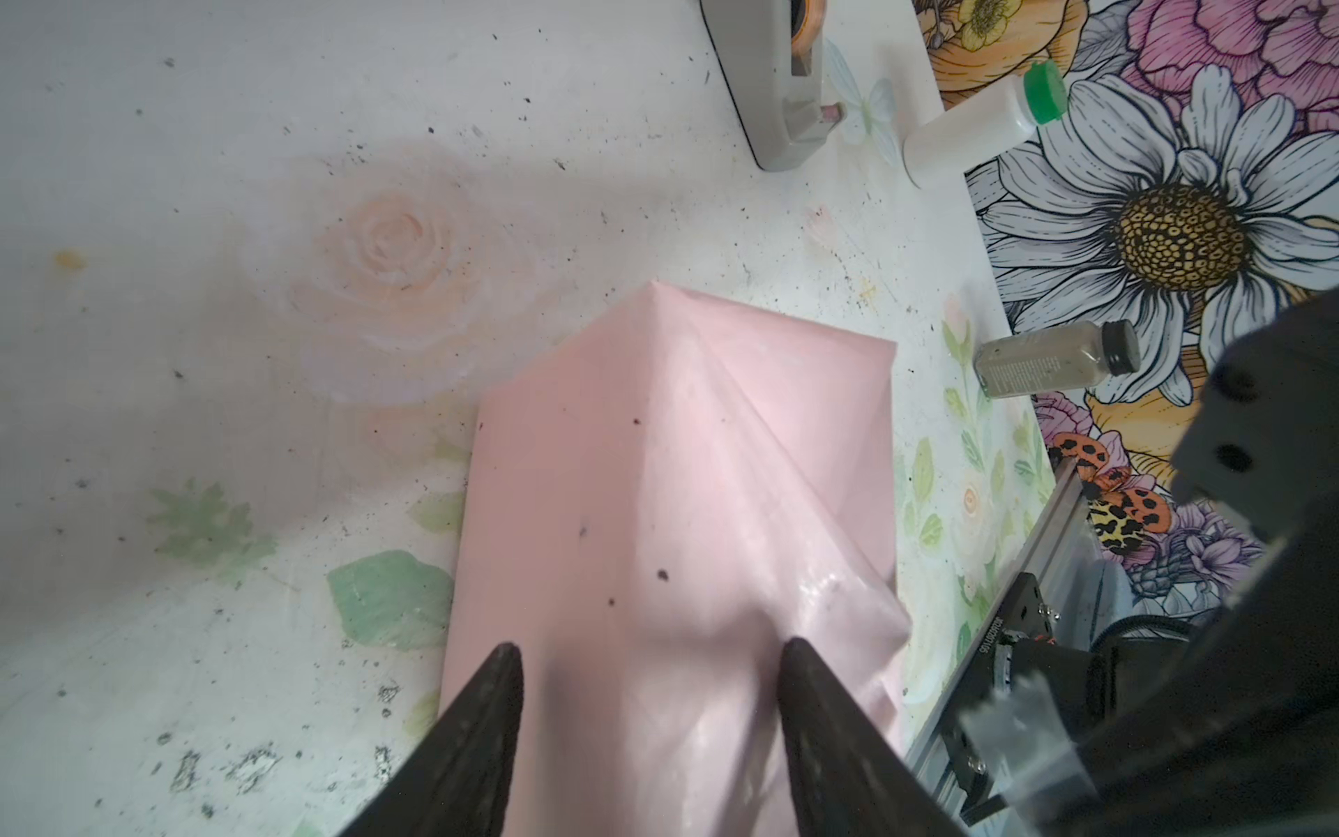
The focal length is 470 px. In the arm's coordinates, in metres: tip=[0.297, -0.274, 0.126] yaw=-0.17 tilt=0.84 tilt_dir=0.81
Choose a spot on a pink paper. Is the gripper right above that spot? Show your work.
Pink paper: pixel (681, 501)
Going straight down, the gripper lands at: (648, 674)
Gap right in the picture: about -0.003 m
Gap up in the picture: about 0.032 m
Picture right, in the arm's axes = (cos(yaw), sin(yaw)) = (cos(-0.17), sin(-0.17)) = (0.986, -0.169)
Picture up, in the arm's axes = (-sin(yaw), cos(yaw)) = (0.169, 0.986)
Move = gap right * picture right + gap up * picture up = -0.003 * (0.986, -0.169) + 0.032 * (0.169, 0.986) = (0.002, 0.032) m
Target = tip + move = (0.297, -0.274) + (0.002, 0.032) = (0.299, -0.242) m
Length of the move = sqrt(0.002^2 + 0.032^2) = 0.032 m
Lined up (within 0.02 m)? 0.032 >= 0.02, so no
